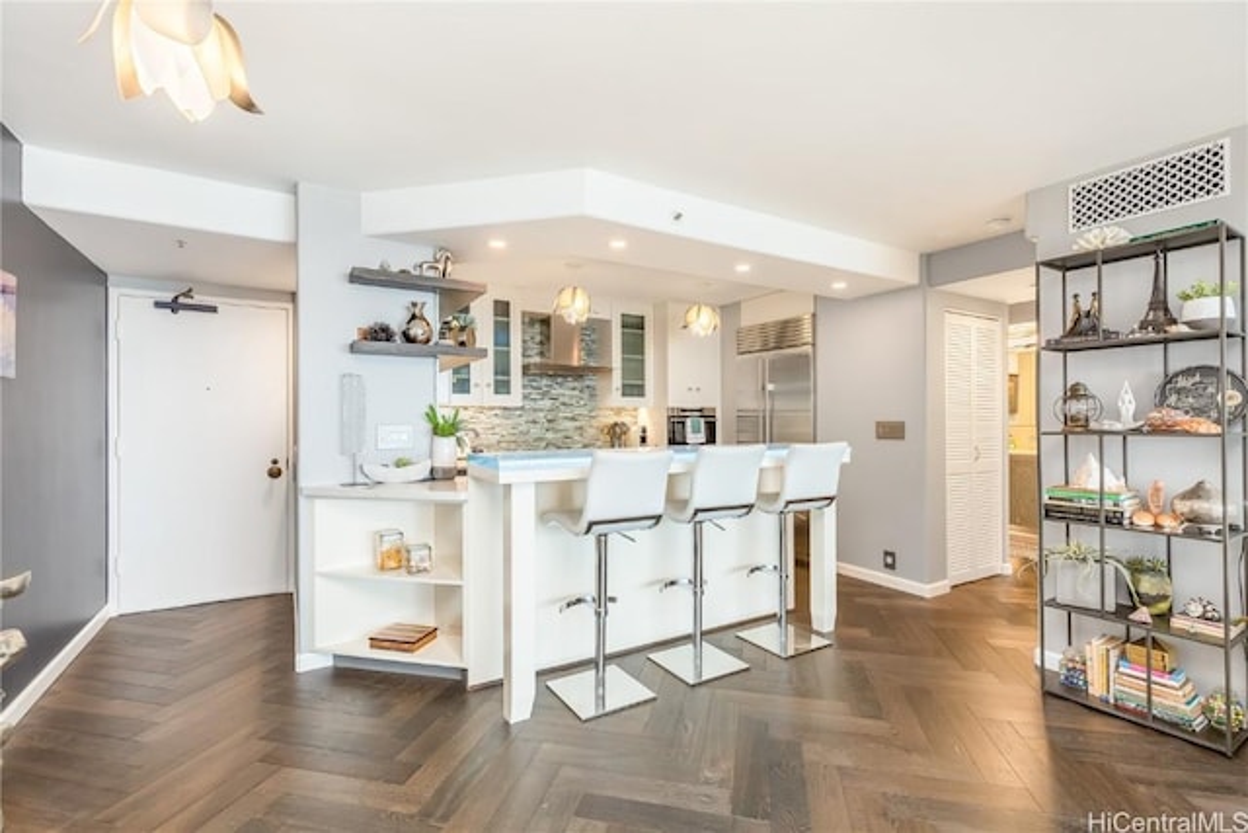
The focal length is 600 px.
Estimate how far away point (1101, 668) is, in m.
2.572
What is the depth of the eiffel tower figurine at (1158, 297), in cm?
246.1
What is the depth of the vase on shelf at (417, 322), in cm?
313.8
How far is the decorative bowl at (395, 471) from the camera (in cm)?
306.2
